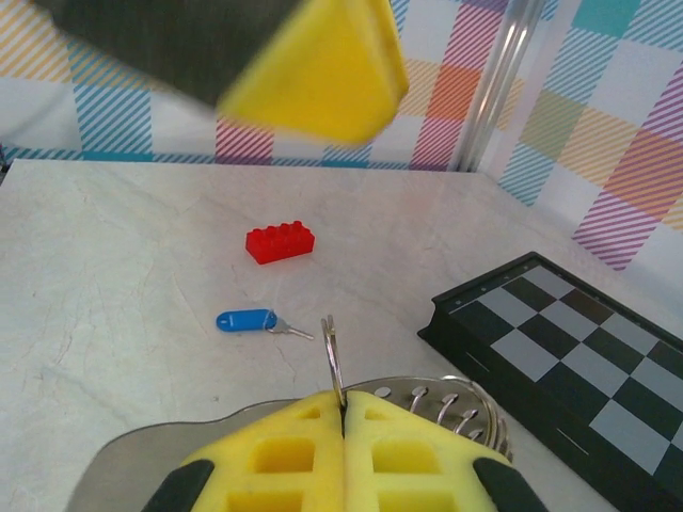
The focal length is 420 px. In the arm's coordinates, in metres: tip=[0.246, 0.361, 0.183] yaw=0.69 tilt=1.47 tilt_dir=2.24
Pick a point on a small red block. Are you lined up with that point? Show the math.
Small red block: at (280, 241)
Going straight down, the gripper lands: below the picture
Offset right in the picture ≈ -0.030 m
Offset up in the picture ≈ 0.302 m
Picture right, in the arm's axes = (cos(yaw), sin(yaw)) = (cos(0.69), sin(0.69)) = (0.771, 0.637)
Picture up, in the arm's axes = (-sin(yaw), cos(yaw)) = (-0.637, 0.771)
Move = offset right × picture right + offset up × picture up = -0.030 × (0.771, 0.637) + 0.302 × (-0.637, 0.771) = (-0.216, 0.214) m
New position = tip + move = (0.246, 0.361) + (-0.216, 0.214) = (0.030, 0.575) m
Distance to move = √((-0.216)² + 0.214²) = 0.304 m
Lined up (within 0.02 m)? 0.304 ≥ 0.02, so no
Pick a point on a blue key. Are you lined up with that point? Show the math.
Blue key: at (248, 320)
Going straight down, the gripper lands: below the picture
Offset right in the picture ≈ -0.042 m
Offset up in the picture ≈ 0.198 m
Picture right, in the arm's axes = (cos(yaw), sin(yaw)) = (cos(0.69), sin(0.69)) = (0.771, 0.637)
Picture up, in the arm's axes = (-sin(yaw), cos(yaw)) = (-0.637, 0.771)
Move = offset right × picture right + offset up × picture up = -0.042 × (0.771, 0.637) + 0.198 × (-0.637, 0.771) = (-0.159, 0.126) m
New position = tip + move = (0.246, 0.361) + (-0.159, 0.126) = (0.087, 0.487) m
Distance to move = √((-0.159)² + 0.126²) = 0.203 m
Lined up (within 0.02 m)? 0.203 ≥ 0.02, so no
